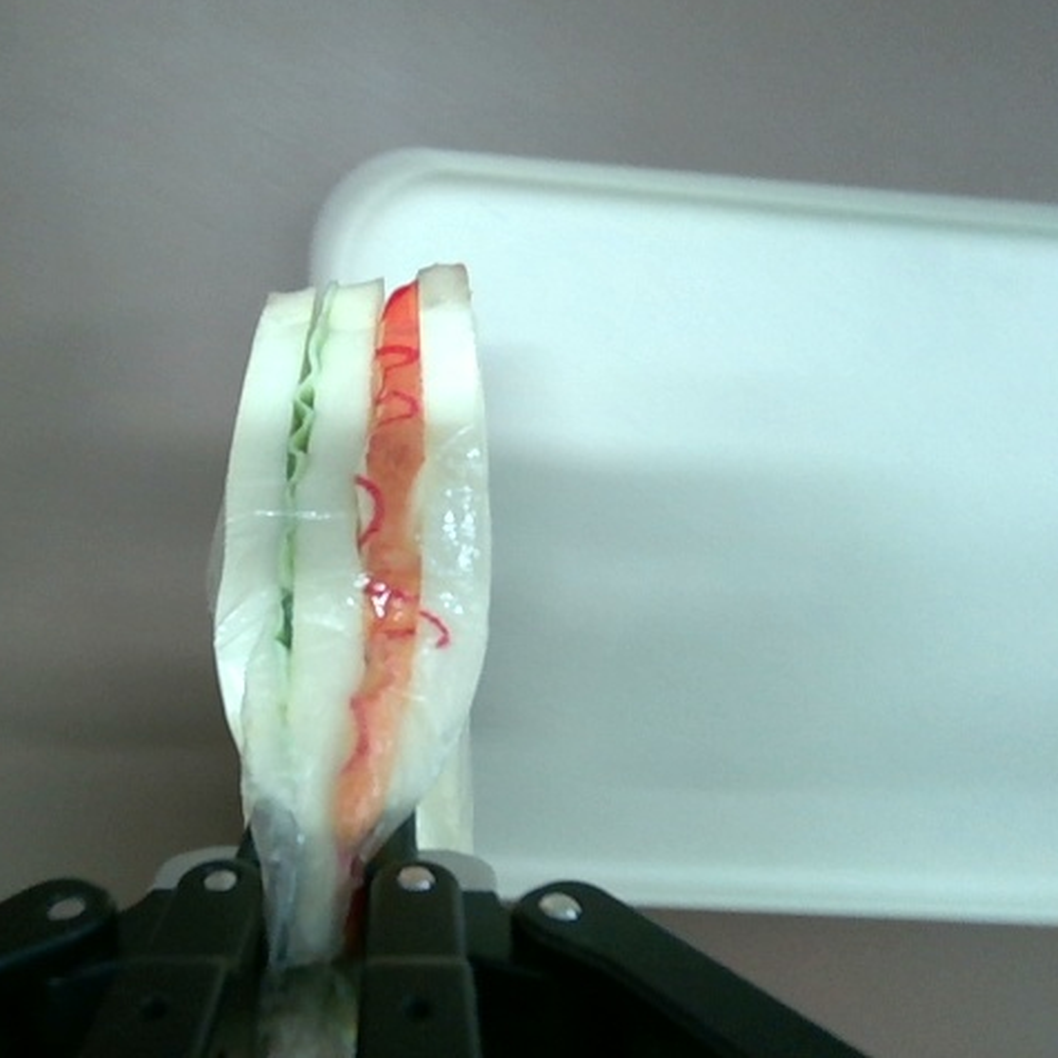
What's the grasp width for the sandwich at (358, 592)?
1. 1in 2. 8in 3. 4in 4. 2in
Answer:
4
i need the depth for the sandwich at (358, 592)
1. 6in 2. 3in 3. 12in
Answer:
1
